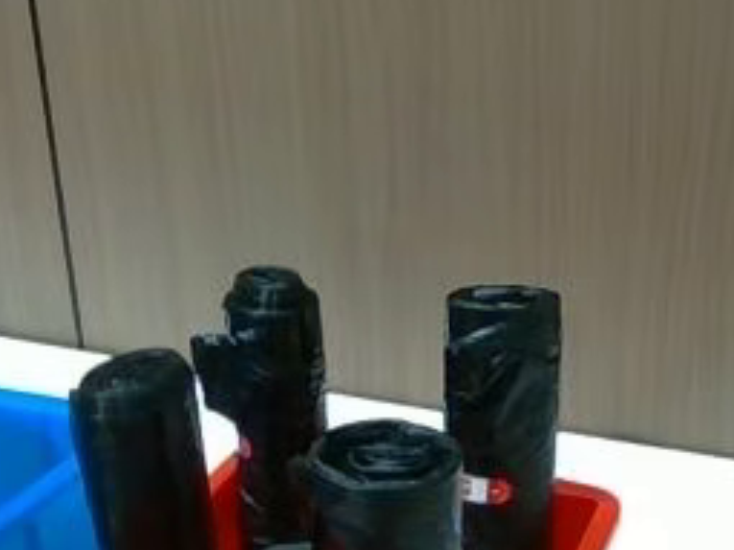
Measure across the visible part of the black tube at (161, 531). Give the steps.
True size ≈ 3.8 cm
Edge pixels: (98, 538), (212, 527)
Apparent size = √((212 − 98)² + (538 − 527)²) = 115 px
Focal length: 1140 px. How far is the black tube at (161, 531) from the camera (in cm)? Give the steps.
Distance from the camera = focal length × true size / apparent size = 1140 × 3.8 / 115 = 37.7 cm
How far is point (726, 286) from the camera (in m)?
0.61
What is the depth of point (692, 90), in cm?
57.8
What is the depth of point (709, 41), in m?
0.57
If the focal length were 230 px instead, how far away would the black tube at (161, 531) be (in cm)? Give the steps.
Distance from the camera = focal length × true size / apparent size = 230 × 3.8 / 115 = 7.6 cm
